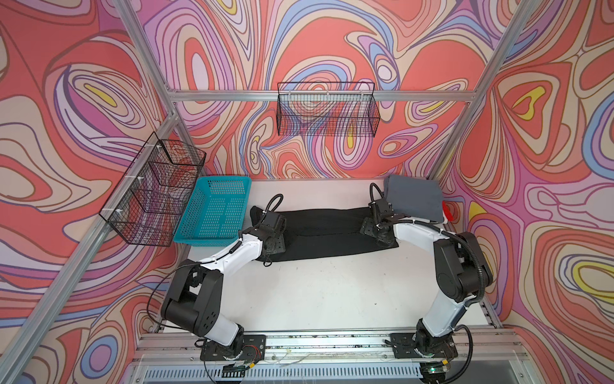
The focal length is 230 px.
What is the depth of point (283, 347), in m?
0.759
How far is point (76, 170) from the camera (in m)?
0.563
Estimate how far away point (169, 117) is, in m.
0.949
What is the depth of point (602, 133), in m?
0.538
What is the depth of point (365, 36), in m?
0.817
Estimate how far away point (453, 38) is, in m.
0.812
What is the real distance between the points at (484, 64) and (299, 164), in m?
0.843
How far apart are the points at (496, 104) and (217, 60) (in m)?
1.030
